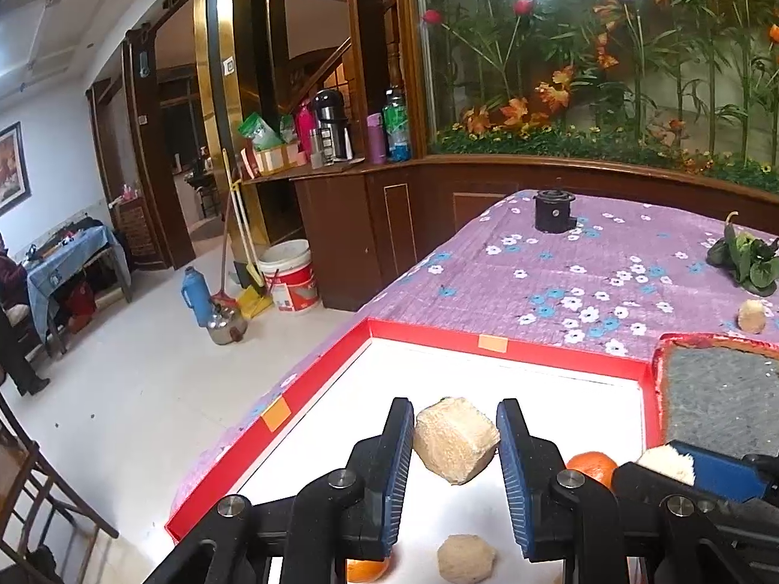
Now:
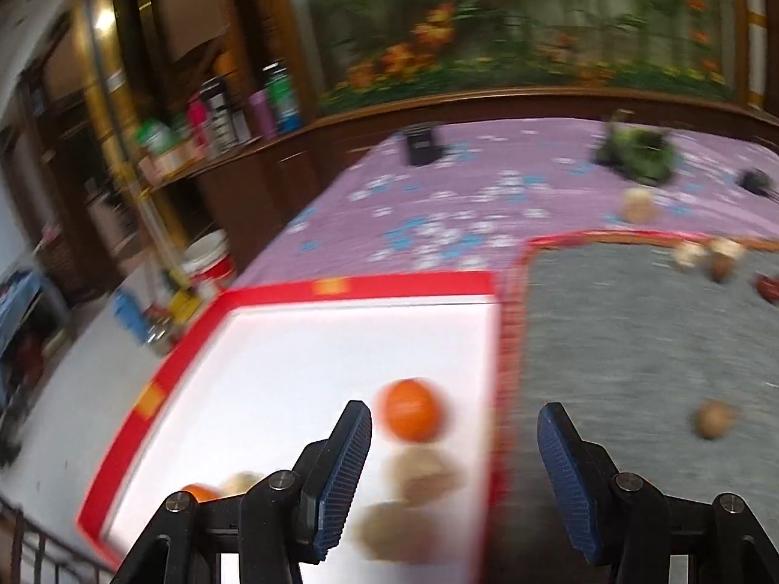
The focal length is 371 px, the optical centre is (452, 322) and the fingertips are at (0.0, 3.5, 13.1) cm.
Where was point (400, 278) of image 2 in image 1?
[557, 350]
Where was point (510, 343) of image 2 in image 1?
[657, 428]
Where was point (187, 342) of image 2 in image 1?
[321, 362]
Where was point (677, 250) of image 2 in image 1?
out of view
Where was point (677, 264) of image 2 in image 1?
out of view
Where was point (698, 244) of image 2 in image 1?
out of view
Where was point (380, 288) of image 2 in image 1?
[537, 354]
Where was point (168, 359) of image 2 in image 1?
[299, 377]
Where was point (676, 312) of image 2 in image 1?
[778, 419]
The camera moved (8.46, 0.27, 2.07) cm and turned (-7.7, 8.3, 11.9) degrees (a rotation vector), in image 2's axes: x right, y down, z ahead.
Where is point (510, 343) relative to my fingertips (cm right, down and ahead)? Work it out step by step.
In image 1: (657, 428)
Lens distortion: too large to triangulate
Depth ~ 23.8 cm
Right of the camera = (x - centre x) * depth / focal length = (510 - 452) * 23.8 / 371 = 3.7 cm
Down from the camera = (y - centre y) * depth / focal length = (343 - 322) * 23.8 / 371 = 1.3 cm
From the fingertips = (right, down, depth) - fingertips = (3.7, 1.3, 23.8) - (0.0, 3.5, 13.1) = (3.7, -2.2, 10.7) cm
Is that point where the fingertips would close? no
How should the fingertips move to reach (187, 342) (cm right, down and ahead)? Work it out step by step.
In image 1: (321, 362)
Lens distortion: too large to triangulate
Depth ~ 26.2 cm
Right of the camera ~ -23.1 cm
Down from the camera ~ 1.7 cm
From the fingertips = (right, down, depth) - fingertips = (-23.1, 1.7, 26.2) - (0.0, 3.5, 13.1) = (-23.1, -1.8, 13.1) cm
Is that point where the fingertips would close? no
